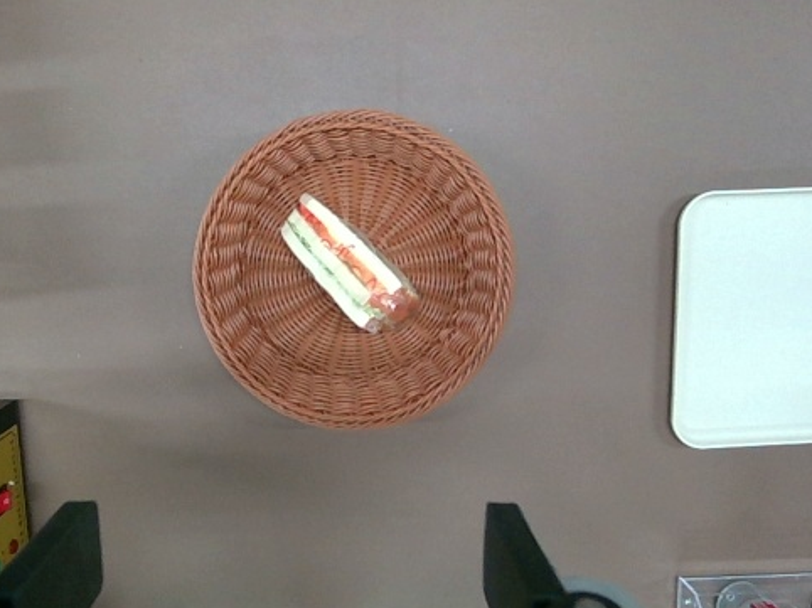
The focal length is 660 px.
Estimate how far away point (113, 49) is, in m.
0.59
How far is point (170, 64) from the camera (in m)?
0.59
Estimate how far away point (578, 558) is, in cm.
68.8
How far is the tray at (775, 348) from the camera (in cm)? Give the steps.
Actual size ~ 25.4 cm
Edge pixels: (775, 189), (775, 443)
Size in pixels = 443 - 189 = 254 px
Distance from the camera = focal length * actual size / size in pixels = 660 * 25.4 / 254 = 66.0 cm
